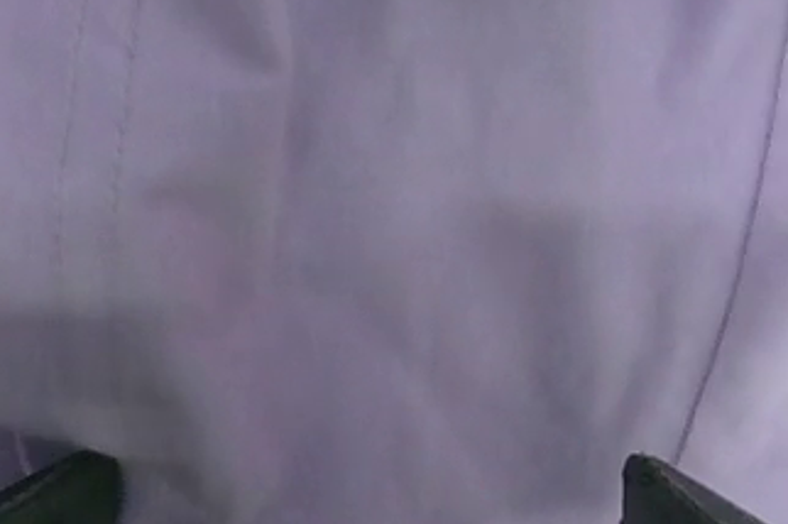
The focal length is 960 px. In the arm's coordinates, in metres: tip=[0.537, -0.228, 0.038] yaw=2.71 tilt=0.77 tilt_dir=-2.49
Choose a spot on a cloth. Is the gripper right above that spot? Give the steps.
Cloth: at (360, 150)
Going straight down, the gripper lands at: (330, 448)
Gap right in the image ≈ 0.006 m
Gap up in the image ≈ 0.049 m
Image right, in the arm's axes = (cos(yaw), sin(yaw)) = (cos(2.71), sin(2.71)) = (-0.908, 0.418)
Image up, in the arm's axes = (-sin(yaw), cos(yaw)) = (-0.418, -0.908)
Move = gap right * image right + gap up * image up = 0.006 * (-0.908, 0.418) + 0.049 * (-0.418, -0.908) = (-0.026, -0.042) m
Goal = tip + move = (0.537, -0.228) + (-0.026, -0.042) = (0.511, -0.270) m
Distance to move = sqrt((-0.026)^2 + (-0.042)^2) = 0.049 m
Lined up (within 0.02 m)? 0.049 >= 0.02, so no
